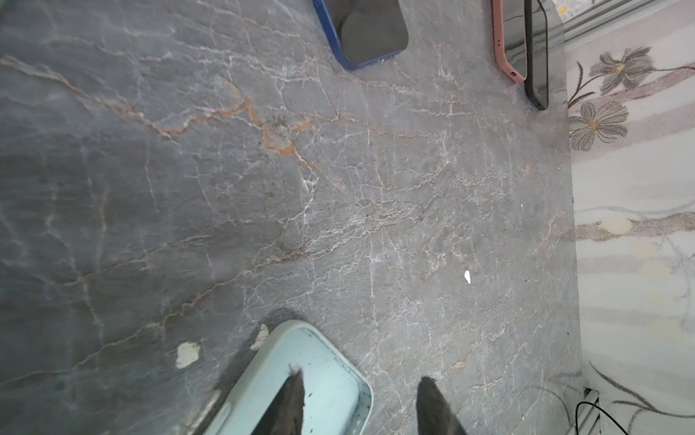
the spot at pixel [504, 370]/the spot at pixel [135, 337] farther from lens = the spot at pixel [504, 370]
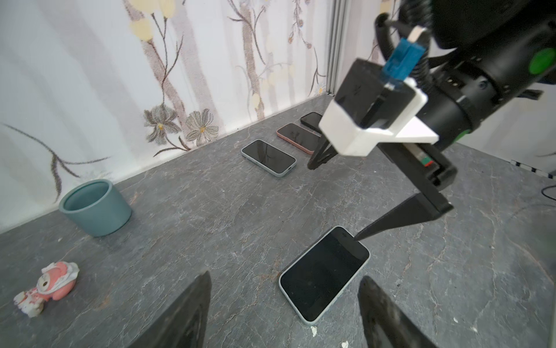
the spot at pixel [473, 73]/the spot at pixel [113, 46] farther from lens = the spot at pixel [113, 46]
